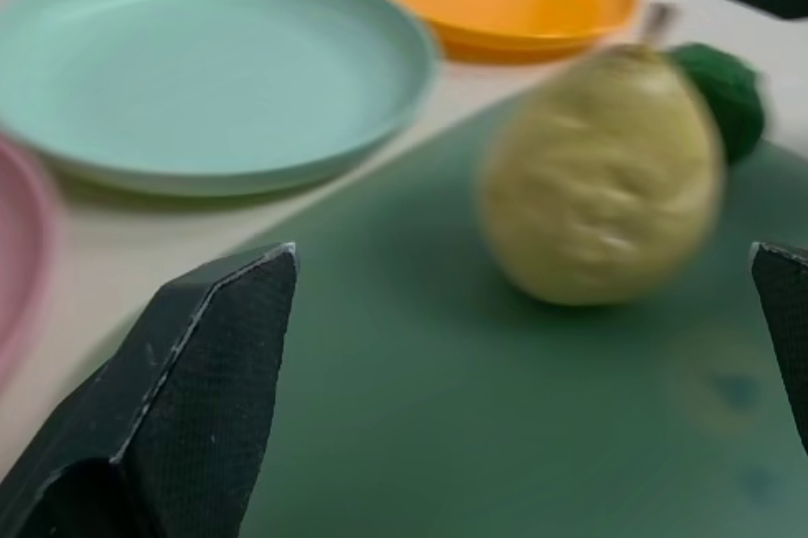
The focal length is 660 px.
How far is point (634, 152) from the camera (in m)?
0.18
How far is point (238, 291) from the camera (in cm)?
7.9
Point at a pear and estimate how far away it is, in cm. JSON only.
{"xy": [602, 177], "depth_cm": 17.7}
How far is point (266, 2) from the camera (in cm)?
35.6
